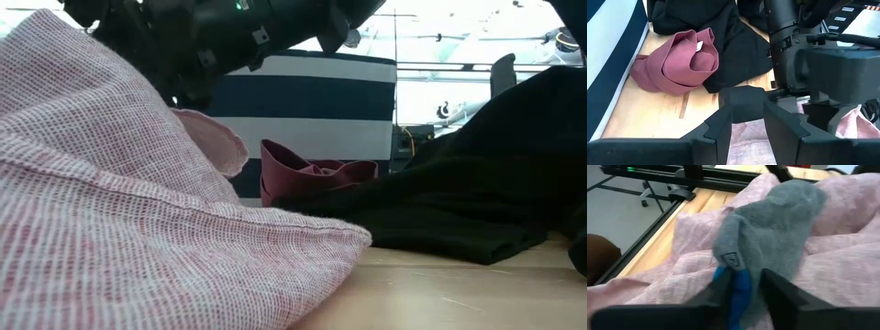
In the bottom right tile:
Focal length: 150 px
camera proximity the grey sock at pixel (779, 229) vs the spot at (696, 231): grey sock at pixel (779, 229)
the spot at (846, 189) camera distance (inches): 6.9
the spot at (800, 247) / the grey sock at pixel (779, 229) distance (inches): 1.1
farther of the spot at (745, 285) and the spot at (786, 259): spot at (786, 259)
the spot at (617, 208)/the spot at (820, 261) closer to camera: spot at (820, 261)
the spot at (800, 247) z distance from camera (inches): 5.2
